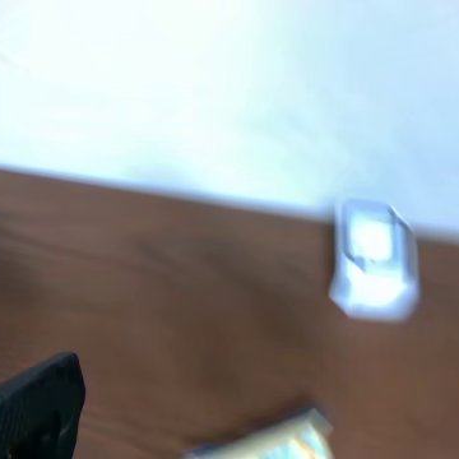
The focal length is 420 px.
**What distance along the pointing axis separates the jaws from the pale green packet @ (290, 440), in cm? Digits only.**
19.2

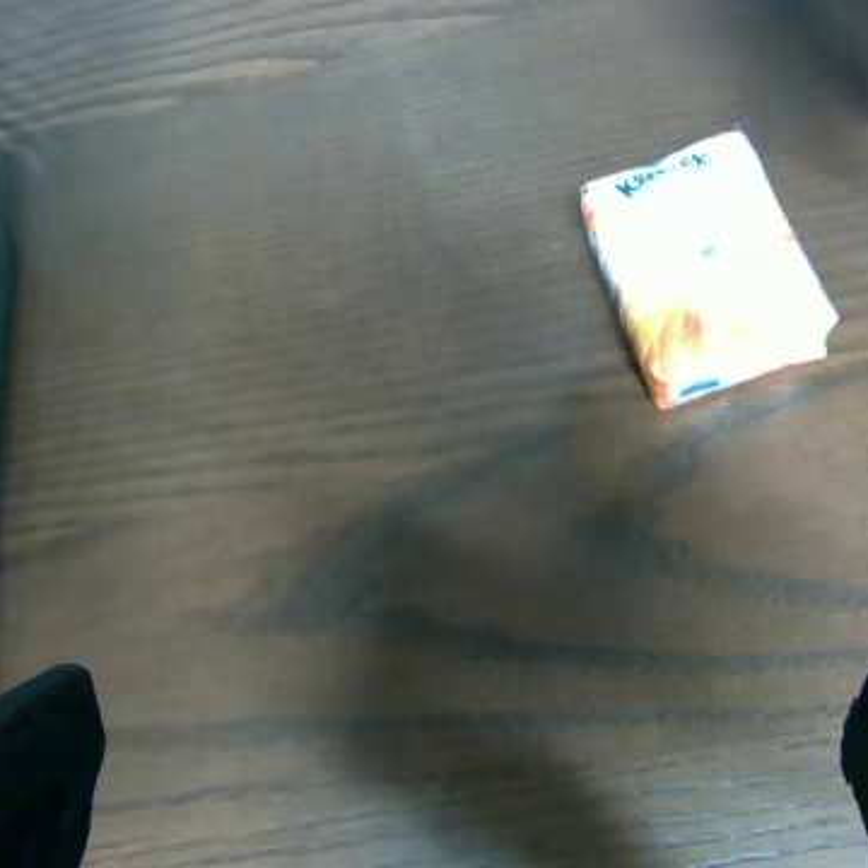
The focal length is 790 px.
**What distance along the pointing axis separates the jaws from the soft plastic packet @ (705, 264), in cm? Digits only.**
15.7

